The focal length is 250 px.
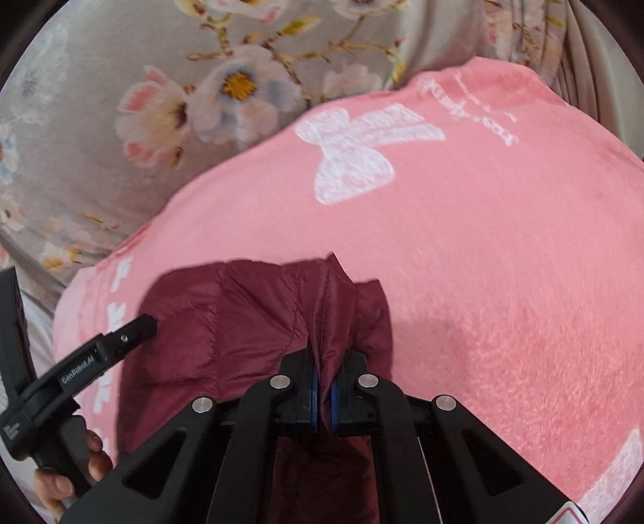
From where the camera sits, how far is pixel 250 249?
0.320 metres

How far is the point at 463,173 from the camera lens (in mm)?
246

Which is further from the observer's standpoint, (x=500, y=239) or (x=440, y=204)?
(x=440, y=204)

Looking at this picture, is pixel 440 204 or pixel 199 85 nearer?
pixel 440 204

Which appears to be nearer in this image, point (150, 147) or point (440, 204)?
point (440, 204)

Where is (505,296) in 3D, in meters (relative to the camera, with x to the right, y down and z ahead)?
(0.149, 0.021, 0.163)

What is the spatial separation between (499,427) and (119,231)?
0.805m

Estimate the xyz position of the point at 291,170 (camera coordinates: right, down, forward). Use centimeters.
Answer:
(-5.1, -16.2, 37.8)

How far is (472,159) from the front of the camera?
252 millimetres

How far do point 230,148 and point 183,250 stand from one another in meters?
0.249

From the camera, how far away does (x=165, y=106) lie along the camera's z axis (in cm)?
31.7

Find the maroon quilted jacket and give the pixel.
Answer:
[242,323]

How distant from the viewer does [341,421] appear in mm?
63

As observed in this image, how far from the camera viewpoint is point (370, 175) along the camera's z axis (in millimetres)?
302

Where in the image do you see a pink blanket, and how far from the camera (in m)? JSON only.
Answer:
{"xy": [483, 242], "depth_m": 0.196}

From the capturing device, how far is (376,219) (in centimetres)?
26.2

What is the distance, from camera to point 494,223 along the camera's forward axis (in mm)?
200

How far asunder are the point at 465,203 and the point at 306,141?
0.319m
